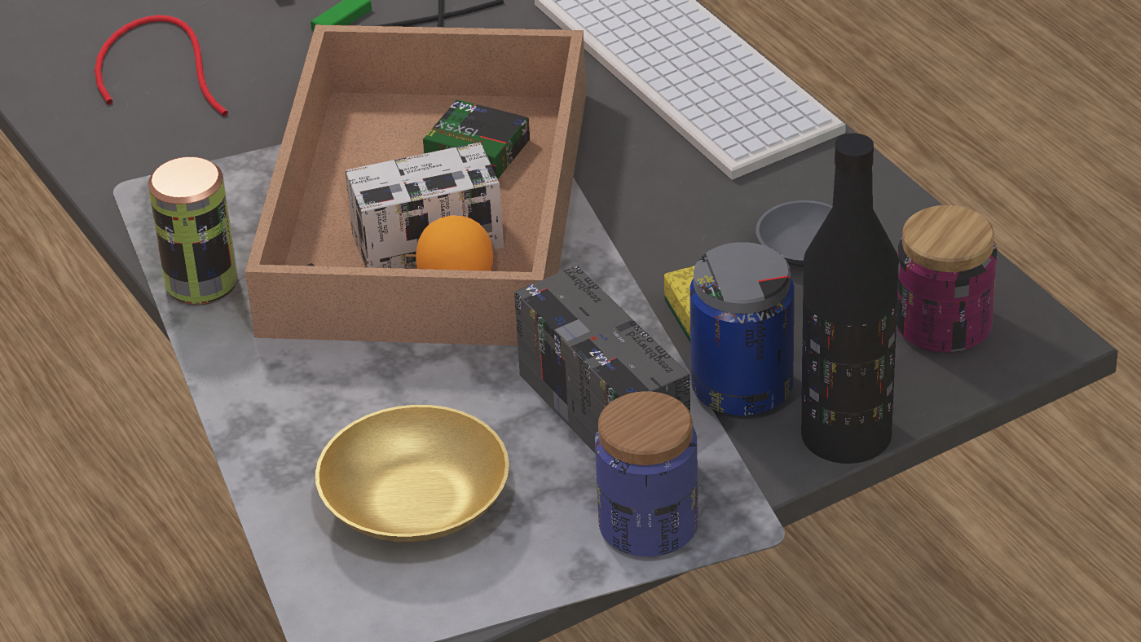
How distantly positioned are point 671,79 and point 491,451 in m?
0.563

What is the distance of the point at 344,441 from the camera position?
242.1 cm

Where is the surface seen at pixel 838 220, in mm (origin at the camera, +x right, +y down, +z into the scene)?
(210, -79, 2291)

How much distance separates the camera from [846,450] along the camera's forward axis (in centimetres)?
241.2

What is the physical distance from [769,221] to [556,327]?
0.317 metres

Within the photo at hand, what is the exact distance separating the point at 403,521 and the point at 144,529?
4.562ft

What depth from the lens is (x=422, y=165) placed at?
2.629m

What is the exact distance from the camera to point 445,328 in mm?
2547

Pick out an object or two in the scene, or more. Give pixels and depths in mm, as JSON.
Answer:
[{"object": "box", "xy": [482, 129], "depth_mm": 2750}, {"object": "can", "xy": [193, 230], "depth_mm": 2555}]

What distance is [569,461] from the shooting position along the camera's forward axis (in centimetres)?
243.5

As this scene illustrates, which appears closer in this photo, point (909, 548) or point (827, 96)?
point (909, 548)

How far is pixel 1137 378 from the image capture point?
3.852 metres

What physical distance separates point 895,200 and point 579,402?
1.422 ft

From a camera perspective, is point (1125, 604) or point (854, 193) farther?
point (1125, 604)

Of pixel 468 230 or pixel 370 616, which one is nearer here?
pixel 370 616

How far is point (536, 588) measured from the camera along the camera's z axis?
2.321 meters

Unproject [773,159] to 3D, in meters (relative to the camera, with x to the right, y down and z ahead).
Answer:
(0.191, -0.152, 2.739)

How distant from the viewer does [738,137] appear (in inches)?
108.22
